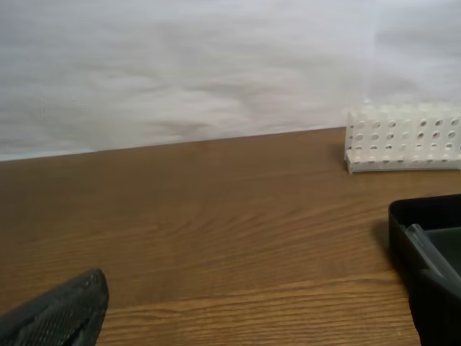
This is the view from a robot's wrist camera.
Operator: How far laterally do the gripper fingers have to travel to be aligned with the white rack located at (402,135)?
Robot: Right 7.7 inches
Operator: Along the gripper's forward direction, how far do the fingertips have left to the white rack?
Robot: 15.1 inches
